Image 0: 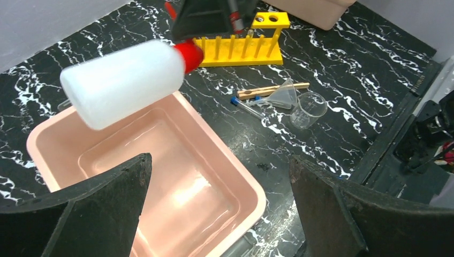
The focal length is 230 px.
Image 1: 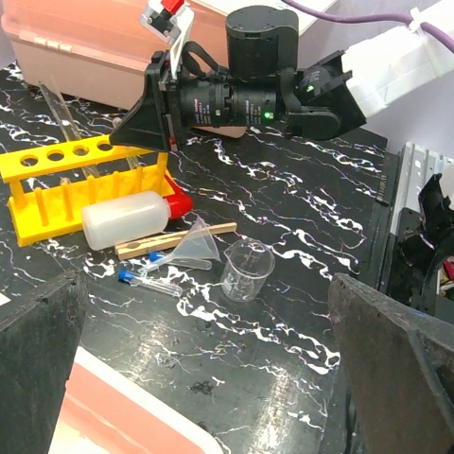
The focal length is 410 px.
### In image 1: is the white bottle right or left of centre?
Left

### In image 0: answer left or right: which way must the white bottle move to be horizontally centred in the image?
Right

